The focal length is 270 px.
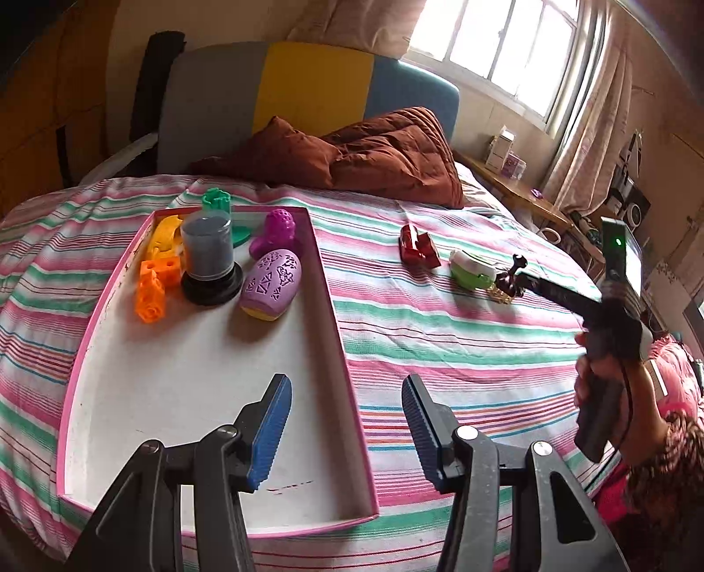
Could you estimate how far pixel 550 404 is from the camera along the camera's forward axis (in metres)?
0.217

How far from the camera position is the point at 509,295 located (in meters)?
0.307

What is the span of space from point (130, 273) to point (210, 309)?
10.0cm

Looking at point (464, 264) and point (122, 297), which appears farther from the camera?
point (464, 264)

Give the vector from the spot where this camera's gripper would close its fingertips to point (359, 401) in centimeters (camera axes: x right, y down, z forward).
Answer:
(1.0, 3.2, 5.1)

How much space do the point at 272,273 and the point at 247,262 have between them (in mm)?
60

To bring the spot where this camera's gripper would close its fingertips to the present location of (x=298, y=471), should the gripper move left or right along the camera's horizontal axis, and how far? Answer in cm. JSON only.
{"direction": "left", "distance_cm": 2.7}

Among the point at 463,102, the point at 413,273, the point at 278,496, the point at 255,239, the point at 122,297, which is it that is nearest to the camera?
the point at 278,496

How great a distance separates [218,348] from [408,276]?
21.4 centimetres

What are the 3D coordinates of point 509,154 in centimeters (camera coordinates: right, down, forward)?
(82.2, -76.5, 101.2)

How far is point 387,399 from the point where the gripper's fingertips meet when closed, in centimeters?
7.3

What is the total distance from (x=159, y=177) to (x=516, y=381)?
0.619m

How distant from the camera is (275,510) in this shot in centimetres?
11.7

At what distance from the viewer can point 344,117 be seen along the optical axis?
76.9cm

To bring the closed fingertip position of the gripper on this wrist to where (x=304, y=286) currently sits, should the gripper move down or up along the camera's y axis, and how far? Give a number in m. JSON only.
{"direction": "up", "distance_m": 0.053}

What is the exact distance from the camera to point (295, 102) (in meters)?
0.709

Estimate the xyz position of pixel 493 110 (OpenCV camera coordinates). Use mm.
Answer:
(791, -1051, 995)

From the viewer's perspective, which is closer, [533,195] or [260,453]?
[260,453]

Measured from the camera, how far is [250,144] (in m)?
0.341

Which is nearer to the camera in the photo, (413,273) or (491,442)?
(491,442)

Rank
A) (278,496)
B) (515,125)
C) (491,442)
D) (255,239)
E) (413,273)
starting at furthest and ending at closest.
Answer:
1. (515,125)
2. (413,273)
3. (255,239)
4. (278,496)
5. (491,442)

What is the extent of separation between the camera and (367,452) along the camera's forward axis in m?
0.126

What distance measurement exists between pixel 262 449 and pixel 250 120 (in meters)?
0.989

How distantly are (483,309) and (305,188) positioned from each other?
319 mm

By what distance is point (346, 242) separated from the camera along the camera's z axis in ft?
1.055

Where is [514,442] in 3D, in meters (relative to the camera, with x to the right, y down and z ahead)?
(0.146, 0.117, 0.179)

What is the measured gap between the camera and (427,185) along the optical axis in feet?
1.497
